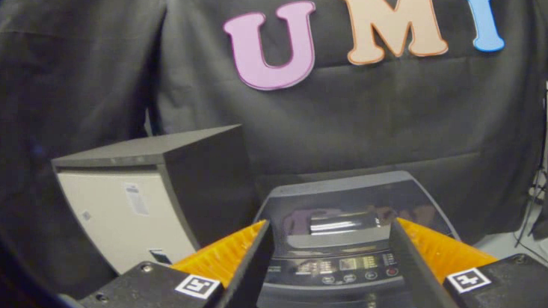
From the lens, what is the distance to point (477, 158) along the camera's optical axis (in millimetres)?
619

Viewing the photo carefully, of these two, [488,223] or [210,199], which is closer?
[210,199]

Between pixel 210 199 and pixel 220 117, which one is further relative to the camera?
pixel 220 117

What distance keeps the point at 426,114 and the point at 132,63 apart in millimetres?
969

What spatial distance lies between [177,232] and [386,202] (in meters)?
0.383

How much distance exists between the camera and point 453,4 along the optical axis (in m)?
0.502

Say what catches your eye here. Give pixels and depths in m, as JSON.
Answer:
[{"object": "boxy cabinet", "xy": [149, 199], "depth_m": 0.268}, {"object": "control panel", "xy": [339, 270], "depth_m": 0.302}]

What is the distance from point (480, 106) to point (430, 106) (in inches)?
7.77

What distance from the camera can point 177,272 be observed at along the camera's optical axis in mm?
86

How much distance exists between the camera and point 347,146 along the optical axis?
0.712m

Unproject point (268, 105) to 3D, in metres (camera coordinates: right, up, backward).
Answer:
(-0.021, 0.164, -0.727)

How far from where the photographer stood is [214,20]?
0.689m

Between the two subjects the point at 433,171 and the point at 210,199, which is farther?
the point at 433,171

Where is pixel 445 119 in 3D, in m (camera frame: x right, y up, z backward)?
(0.529, 0.114, -0.619)

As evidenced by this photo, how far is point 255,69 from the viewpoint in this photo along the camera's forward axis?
2.317 ft

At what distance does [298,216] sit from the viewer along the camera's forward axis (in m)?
0.477

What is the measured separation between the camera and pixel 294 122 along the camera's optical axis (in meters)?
0.725

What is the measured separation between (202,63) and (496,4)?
1.123 m
